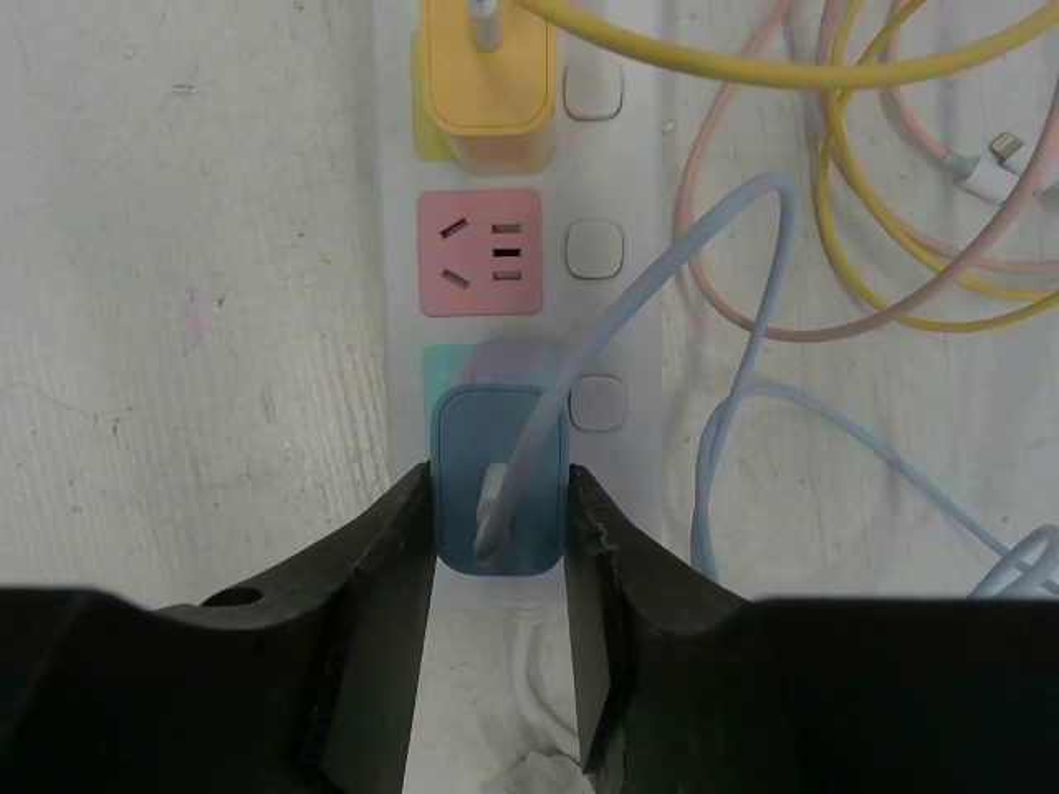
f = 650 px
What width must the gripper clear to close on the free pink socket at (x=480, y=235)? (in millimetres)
34 millimetres

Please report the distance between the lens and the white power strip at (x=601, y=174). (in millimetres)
185 millimetres

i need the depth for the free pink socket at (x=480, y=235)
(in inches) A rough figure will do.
7 inches

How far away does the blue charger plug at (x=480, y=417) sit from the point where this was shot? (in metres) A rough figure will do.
0.13 metres

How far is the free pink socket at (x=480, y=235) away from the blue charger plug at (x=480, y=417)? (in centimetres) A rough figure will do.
7 centimetres

